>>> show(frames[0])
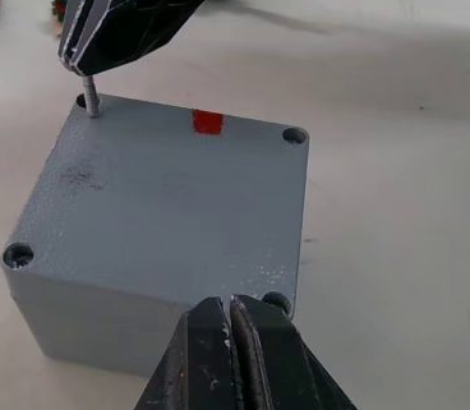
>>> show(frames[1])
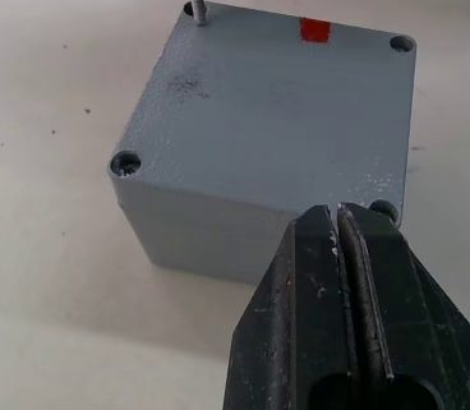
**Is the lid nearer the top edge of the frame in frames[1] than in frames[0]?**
yes

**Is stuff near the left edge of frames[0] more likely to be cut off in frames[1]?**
no

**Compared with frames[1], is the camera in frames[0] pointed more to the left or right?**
right

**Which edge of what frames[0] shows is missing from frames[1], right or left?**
right

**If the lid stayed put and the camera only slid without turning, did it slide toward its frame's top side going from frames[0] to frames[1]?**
no

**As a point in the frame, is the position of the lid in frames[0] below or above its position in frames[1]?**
below

